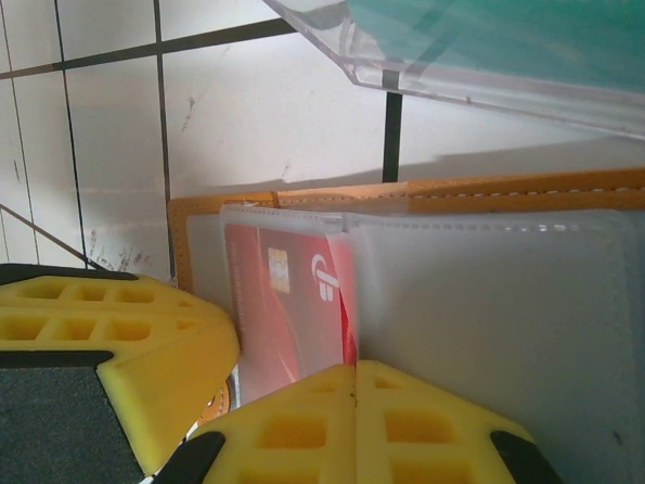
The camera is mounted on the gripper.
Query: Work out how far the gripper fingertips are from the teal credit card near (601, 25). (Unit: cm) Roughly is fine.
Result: About 8cm.
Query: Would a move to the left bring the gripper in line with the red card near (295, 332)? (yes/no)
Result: Yes.
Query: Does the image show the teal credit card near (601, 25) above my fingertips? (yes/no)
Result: Yes.
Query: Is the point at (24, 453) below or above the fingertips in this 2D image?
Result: Below.
